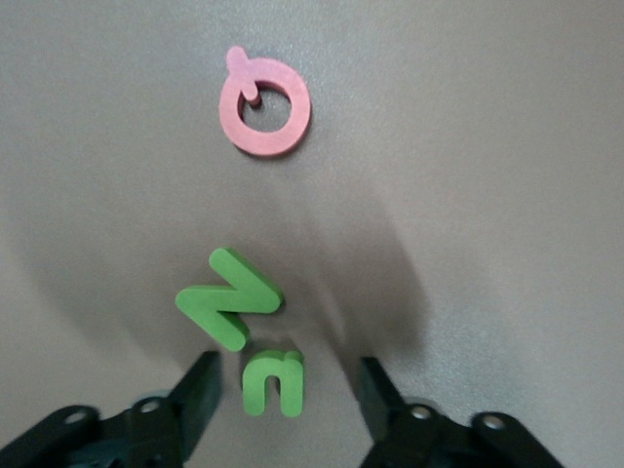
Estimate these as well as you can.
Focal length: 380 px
Tell me if point <250, 389> is beyond 7 centimetres from the camera.

Yes.

Need depth of the small green letter at <292, 386> from the camera. [centimetres]

14.5

Please give distance of the small green letter at <292, 386> from point <273, 113>. [centimetres]

10.4

So how far is point <179, 23> from point <243, 178> (centimetres)?

6.0

